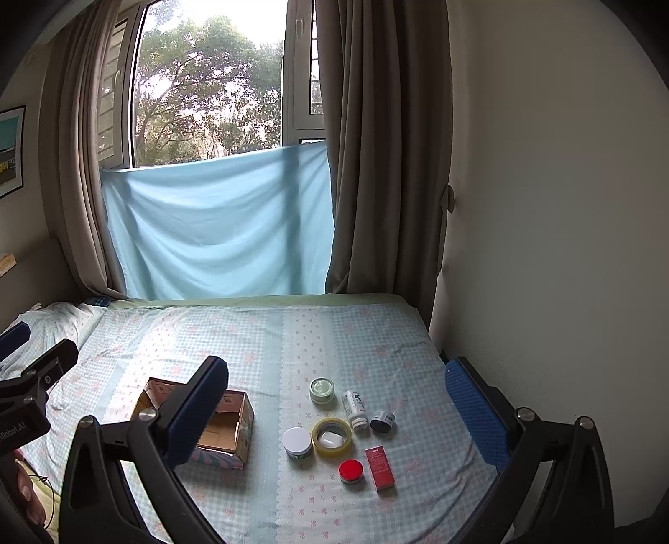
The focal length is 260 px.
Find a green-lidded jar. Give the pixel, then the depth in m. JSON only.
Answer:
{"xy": [323, 389], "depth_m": 0.653}

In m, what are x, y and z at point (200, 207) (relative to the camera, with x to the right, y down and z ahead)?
(-0.649, -0.377, 1.063)

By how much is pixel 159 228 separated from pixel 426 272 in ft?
4.363

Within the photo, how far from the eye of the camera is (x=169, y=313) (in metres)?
0.945

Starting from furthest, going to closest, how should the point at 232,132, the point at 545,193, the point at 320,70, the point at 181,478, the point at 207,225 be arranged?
the point at 207,225, the point at 232,132, the point at 320,70, the point at 545,193, the point at 181,478

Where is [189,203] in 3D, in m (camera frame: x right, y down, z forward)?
(-0.706, -0.400, 1.044)

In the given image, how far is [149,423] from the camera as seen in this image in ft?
0.187

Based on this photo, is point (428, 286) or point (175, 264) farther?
point (175, 264)

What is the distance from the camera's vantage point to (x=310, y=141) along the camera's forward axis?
996 mm

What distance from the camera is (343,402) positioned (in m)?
0.631

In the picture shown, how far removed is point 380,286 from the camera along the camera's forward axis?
114.8 centimetres

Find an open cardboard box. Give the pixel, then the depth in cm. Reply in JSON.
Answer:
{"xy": [225, 426], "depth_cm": 56.2}

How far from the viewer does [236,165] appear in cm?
99.7

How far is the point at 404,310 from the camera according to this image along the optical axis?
1018mm

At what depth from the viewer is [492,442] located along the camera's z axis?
0.213 ft

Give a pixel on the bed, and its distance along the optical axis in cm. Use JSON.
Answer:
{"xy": [292, 334], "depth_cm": 88.4}

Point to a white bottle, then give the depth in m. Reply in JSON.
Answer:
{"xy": [353, 408], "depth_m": 0.597}

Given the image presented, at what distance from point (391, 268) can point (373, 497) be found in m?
0.887

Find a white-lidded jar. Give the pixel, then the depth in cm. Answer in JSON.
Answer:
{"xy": [296, 442], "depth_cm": 50.2}

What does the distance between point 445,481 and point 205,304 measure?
1.074m

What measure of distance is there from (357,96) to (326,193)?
0.480m

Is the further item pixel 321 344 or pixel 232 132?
pixel 232 132

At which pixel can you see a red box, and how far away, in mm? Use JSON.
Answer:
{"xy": [380, 467], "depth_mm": 452}
